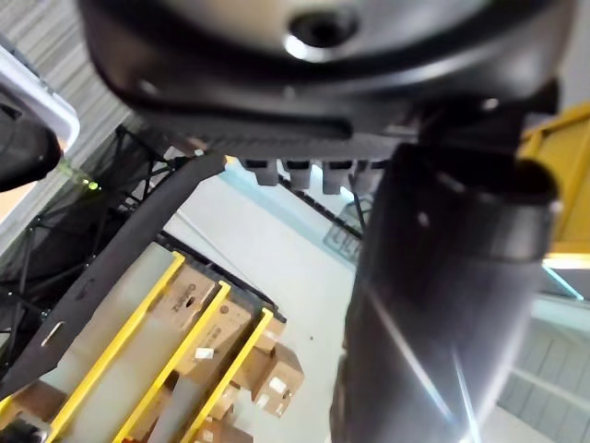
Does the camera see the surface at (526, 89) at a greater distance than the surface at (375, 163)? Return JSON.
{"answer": false}

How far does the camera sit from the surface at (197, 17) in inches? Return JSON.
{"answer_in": 1.6}

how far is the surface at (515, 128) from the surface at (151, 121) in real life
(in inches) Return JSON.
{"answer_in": 2.6}

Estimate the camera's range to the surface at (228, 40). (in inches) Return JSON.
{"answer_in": 1.7}

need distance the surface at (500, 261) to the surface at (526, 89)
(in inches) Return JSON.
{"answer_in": 1.2}

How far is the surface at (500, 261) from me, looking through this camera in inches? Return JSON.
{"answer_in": 1.7}

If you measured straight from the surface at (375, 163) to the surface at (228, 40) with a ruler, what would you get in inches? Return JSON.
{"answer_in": 2.1}

